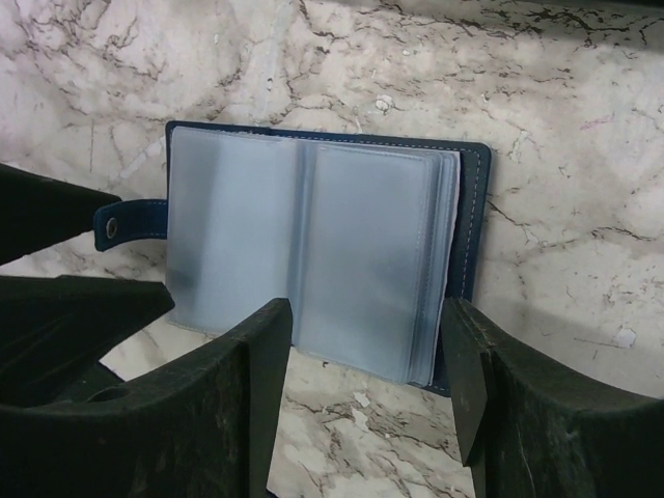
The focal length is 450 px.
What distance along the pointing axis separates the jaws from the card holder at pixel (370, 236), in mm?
42 mm
